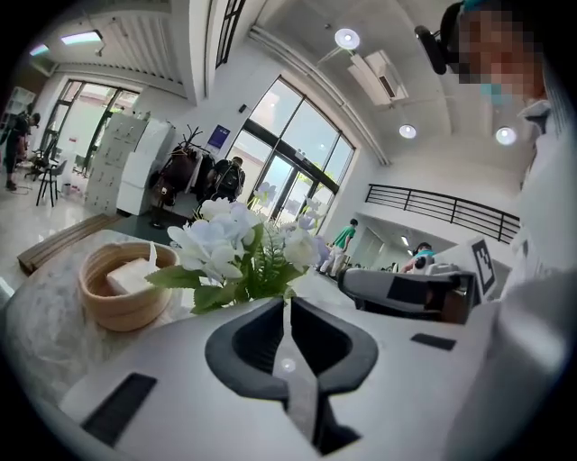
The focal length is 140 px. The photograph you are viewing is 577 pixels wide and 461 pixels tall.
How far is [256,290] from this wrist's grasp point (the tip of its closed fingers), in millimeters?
34

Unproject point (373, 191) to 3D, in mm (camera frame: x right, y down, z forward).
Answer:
(3330, -1482, 4703)

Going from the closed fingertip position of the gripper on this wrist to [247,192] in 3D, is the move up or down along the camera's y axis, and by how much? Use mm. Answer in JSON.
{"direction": "up", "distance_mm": 992}

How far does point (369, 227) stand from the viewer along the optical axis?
18.513 feet

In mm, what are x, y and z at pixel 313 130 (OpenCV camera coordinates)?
(764, -2997, 3550)

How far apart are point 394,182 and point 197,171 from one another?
5859mm

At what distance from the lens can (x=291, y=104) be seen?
3030 mm

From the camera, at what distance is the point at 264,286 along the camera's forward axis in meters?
0.10

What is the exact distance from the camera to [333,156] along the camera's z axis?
411.7cm

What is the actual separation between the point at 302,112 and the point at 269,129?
124.9 centimetres

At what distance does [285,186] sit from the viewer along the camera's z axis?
369.1cm

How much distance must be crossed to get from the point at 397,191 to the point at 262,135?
4.68m

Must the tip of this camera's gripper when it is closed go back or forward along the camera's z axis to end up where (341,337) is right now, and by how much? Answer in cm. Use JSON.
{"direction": "back", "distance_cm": 4.1}

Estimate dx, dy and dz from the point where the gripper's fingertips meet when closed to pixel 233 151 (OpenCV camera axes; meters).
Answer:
(-1.284, -1.899, 2.752)

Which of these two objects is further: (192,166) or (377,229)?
(377,229)

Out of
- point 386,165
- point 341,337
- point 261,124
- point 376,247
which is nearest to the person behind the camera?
point 341,337

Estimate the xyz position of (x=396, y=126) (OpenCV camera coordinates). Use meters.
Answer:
(3.940, -3.756, 3.471)

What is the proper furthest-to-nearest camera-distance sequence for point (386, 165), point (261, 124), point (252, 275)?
point (386, 165), point (261, 124), point (252, 275)

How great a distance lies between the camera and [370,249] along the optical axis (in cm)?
625.6

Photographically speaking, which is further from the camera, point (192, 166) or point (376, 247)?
point (376, 247)

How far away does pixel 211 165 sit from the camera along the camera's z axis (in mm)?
2198

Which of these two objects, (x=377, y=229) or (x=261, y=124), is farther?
(x=377, y=229)

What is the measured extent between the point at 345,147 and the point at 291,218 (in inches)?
129.67

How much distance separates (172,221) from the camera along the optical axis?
217.6 centimetres

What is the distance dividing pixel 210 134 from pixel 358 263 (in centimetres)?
723.6

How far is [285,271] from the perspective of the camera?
103mm

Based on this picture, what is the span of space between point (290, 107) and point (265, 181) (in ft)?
7.52
